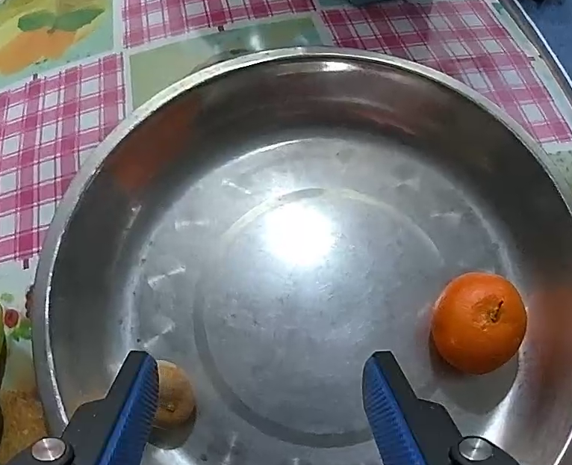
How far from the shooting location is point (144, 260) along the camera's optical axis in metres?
0.195

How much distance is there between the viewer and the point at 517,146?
18.3 centimetres

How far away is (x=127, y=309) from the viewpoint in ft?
0.610

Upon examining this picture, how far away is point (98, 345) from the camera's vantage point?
6.75 inches

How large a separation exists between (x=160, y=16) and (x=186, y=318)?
0.191 m

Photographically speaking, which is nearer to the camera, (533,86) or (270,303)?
(270,303)

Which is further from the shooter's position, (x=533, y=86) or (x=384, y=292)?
(x=533, y=86)

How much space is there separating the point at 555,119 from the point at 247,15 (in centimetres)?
19.2

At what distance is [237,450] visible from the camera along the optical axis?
6.53 inches

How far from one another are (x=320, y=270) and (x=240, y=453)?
0.274 feet

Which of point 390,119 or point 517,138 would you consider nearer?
point 517,138

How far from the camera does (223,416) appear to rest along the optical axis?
172 millimetres

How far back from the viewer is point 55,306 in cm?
16.0

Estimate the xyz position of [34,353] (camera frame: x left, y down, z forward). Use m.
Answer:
(0.094, 0.045, 0.150)

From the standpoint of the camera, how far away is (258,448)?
166mm

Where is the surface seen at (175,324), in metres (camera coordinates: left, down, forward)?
(0.046, 0.038, 0.186)

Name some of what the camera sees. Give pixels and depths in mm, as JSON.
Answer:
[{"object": "steel basin", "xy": [543, 178], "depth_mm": 178}]

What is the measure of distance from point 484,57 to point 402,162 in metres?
0.100
